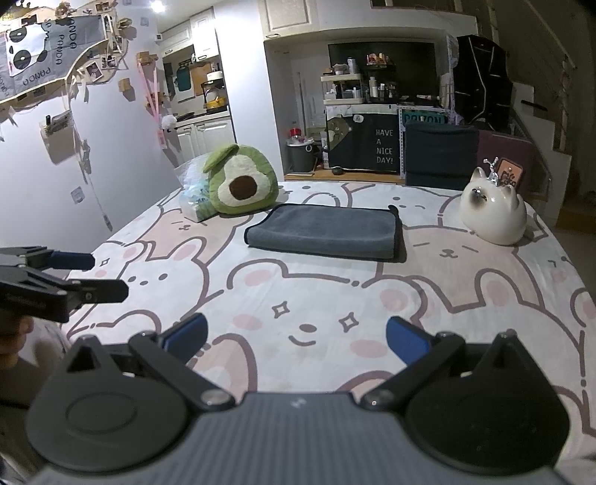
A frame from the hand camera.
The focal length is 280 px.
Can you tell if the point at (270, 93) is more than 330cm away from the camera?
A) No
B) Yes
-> A
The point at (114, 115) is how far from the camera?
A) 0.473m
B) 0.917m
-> B
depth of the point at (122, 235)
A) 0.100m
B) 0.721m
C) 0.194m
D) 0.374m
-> B
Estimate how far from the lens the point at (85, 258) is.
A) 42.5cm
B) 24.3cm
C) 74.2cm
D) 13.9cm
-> B
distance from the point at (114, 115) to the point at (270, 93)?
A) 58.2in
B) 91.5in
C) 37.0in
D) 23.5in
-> A
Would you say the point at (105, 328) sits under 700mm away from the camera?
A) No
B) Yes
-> B
